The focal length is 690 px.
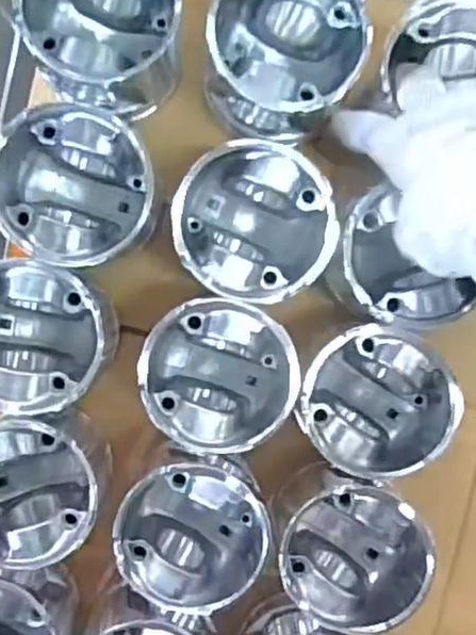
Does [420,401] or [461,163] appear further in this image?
[420,401]

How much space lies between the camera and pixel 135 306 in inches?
19.20

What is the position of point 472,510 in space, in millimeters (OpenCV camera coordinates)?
(173, 144, 513)

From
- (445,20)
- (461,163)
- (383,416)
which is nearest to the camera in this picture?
(461,163)

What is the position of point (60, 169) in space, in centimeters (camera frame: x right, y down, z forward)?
(-11.2, -9.2, 44.0)

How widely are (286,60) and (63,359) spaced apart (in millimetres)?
243

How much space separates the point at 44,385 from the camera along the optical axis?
418mm

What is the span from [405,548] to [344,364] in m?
0.13

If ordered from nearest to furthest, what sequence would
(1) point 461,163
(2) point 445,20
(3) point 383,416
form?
(1) point 461,163, (2) point 445,20, (3) point 383,416

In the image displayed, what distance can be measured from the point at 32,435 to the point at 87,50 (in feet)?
0.76

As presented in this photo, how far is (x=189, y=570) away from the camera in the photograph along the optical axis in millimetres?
429

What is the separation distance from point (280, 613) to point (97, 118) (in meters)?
0.34

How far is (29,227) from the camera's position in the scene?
0.41 m

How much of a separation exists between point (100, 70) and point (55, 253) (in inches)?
4.30

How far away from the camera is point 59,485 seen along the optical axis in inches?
18.28

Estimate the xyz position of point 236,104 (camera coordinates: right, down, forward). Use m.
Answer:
(-0.001, -0.131, 0.437)

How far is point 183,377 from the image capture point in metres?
0.46

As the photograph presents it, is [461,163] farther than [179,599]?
No

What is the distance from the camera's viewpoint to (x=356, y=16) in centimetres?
42.1

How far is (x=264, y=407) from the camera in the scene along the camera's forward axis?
45.1 cm

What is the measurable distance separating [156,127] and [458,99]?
8.07 inches

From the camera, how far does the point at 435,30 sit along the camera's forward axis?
0.43 m
